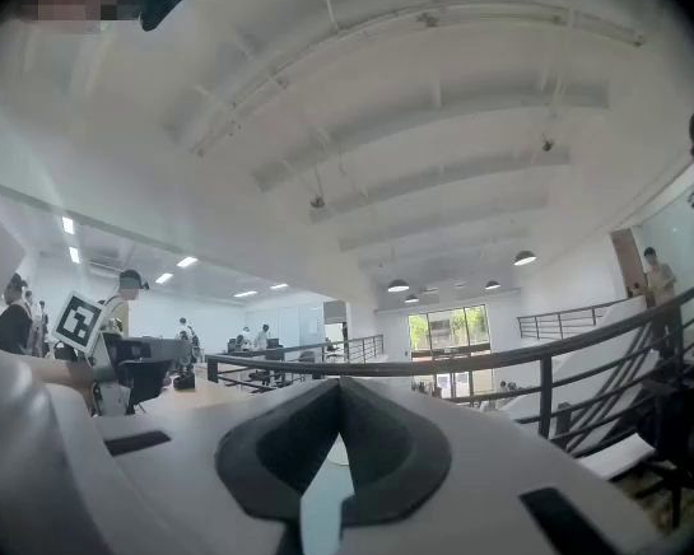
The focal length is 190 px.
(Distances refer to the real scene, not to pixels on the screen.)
Q: What's the length of the vector from the spot at [387, 112] to the spot at [427, 148]?
A: 0.95 m.
Q: Tell me how far into the scene the spot at [451, 143] sits, measured from the camera.
A: 2.50 m.
Q: Depth estimate for the spot at [385, 308], please.
A: 7.66 m.
